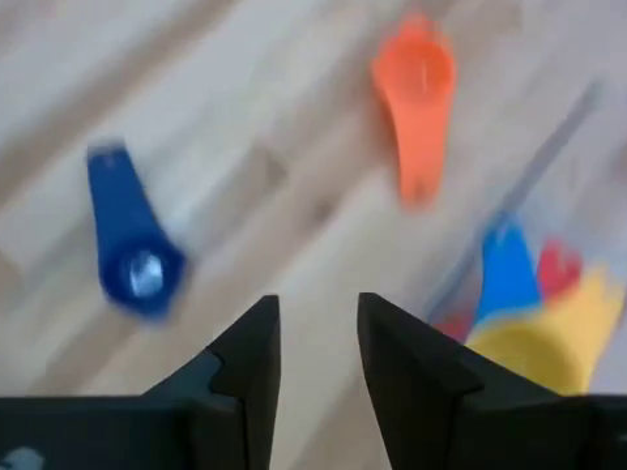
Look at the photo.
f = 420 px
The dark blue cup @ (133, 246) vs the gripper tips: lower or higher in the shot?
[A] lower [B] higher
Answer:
[B]
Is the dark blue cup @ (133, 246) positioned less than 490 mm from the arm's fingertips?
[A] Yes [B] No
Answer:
[A]
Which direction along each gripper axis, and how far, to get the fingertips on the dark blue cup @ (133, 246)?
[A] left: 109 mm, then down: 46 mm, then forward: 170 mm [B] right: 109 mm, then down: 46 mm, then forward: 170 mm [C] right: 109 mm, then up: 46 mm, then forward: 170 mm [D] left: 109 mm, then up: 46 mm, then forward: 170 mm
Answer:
[A]
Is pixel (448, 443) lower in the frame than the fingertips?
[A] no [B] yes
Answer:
[B]
